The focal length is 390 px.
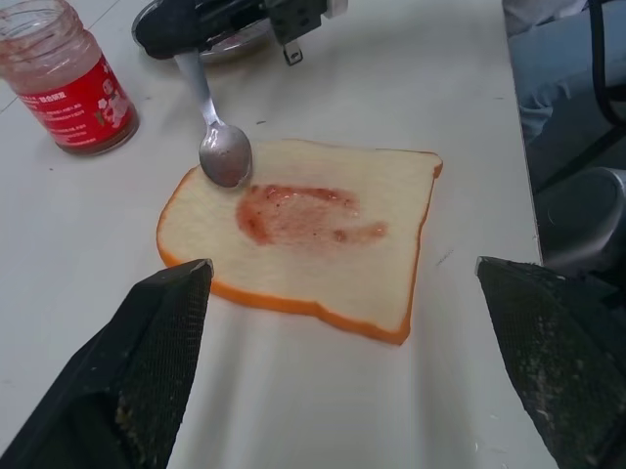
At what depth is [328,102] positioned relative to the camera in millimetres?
262

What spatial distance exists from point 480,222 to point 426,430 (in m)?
0.103

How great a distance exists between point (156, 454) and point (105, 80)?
0.778 feet

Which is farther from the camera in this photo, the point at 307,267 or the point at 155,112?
the point at 155,112

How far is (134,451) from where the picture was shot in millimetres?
61

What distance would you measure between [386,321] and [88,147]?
22.0 centimetres

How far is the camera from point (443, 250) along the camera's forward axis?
0.184 m

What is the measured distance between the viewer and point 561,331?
0.225ft

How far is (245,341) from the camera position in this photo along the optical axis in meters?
0.169

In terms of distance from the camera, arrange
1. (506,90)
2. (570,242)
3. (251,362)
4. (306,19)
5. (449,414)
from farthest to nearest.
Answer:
(570,242)
(506,90)
(306,19)
(251,362)
(449,414)

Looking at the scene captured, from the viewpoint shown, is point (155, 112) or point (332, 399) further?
point (155, 112)

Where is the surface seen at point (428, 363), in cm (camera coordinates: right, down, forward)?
(4.6, 5.2, 15.4)

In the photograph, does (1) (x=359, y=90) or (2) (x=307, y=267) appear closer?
(2) (x=307, y=267)

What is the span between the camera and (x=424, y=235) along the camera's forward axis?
19.0 centimetres

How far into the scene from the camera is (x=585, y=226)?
0.326m

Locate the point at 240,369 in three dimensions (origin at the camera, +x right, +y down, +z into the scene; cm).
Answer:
(-3.1, 5.7, 16.1)

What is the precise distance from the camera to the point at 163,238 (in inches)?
7.56

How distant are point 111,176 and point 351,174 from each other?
0.505 ft

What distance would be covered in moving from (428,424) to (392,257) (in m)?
0.069

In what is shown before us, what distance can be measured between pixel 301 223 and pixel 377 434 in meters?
0.099

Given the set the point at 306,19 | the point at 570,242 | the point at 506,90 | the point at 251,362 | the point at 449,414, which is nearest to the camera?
the point at 449,414

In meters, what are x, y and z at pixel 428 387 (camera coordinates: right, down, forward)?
(0.045, 0.059, 0.148)

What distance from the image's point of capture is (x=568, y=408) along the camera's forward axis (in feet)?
0.220
